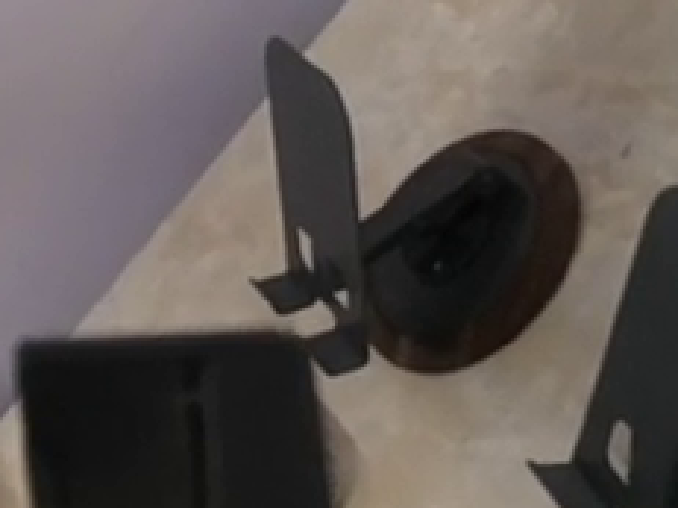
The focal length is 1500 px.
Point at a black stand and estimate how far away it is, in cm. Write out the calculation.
Pixel: (432, 280)
Edges: (279, 197), (548, 299)
Size in the image = sqrt((548 - 279)^2 + (299 - 197)^2) = 288 px
Physical size: about 9.9 cm
Depth = focal length * physical size / size in the image = 1500 * 9.9 / 288 = 51.6 cm
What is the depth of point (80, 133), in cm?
70.3
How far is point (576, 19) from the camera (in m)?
0.539
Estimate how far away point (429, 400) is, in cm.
50.3
